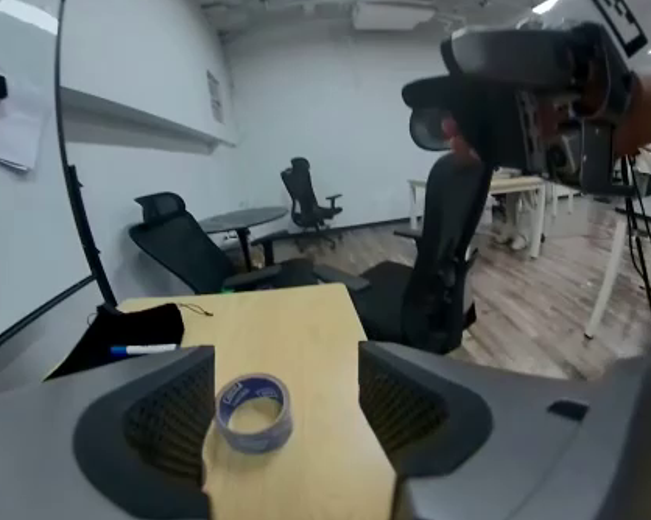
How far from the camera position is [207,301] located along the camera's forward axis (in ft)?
1.66

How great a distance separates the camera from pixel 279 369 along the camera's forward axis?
332mm

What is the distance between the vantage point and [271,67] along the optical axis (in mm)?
2343

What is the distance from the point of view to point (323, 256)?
256.7cm

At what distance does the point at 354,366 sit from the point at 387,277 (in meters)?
0.81

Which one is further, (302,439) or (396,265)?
(396,265)

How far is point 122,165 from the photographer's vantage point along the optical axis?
82.7cm

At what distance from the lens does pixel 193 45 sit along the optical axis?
51.12 inches

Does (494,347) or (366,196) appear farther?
(366,196)

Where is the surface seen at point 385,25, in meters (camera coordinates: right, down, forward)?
(0.883, -2.889, 2.137)

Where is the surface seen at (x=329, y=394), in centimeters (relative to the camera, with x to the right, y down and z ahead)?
(0.9, 17.6, 29.2)

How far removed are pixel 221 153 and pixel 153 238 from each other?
187.8cm

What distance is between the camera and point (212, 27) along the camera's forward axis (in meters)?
1.70

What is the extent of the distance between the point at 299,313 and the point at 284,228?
2664mm

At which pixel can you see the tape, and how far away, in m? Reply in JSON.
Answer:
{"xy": [256, 411], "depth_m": 0.264}

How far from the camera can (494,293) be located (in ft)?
5.22

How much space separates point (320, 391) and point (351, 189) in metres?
2.99

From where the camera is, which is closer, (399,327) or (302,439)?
(302,439)
